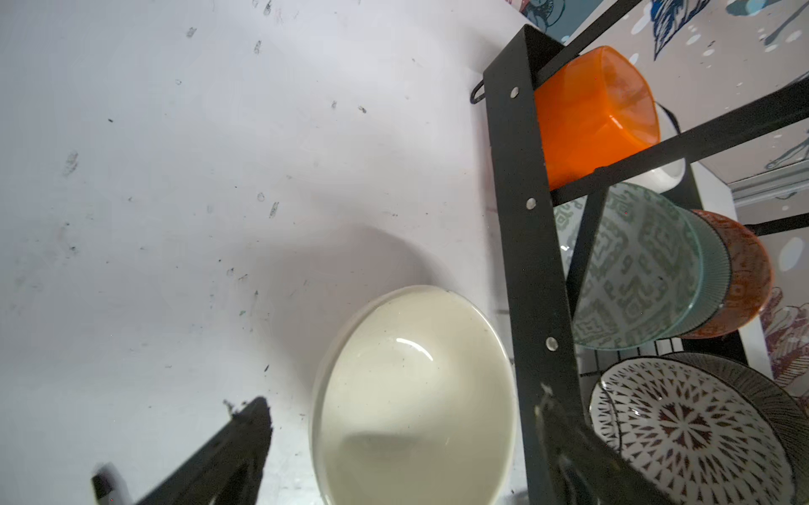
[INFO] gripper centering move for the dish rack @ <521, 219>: right by 96 mm; up by 5 mm
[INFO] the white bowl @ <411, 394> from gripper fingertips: 113 mm
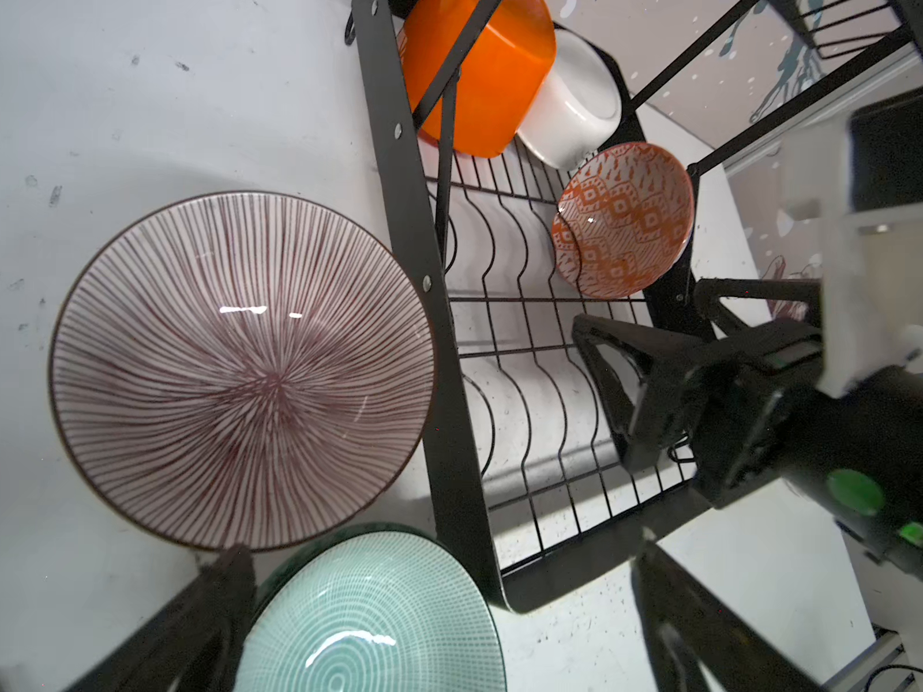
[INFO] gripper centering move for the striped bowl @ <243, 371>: left by 82 mm; up by 2 mm
